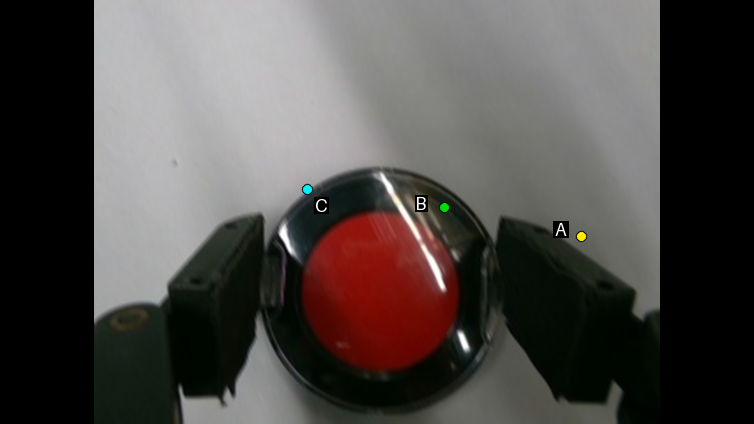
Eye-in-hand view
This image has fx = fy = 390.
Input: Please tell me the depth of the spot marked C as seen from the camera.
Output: 10.9 cm
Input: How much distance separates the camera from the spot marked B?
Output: 8.5 cm
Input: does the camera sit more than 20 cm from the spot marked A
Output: no
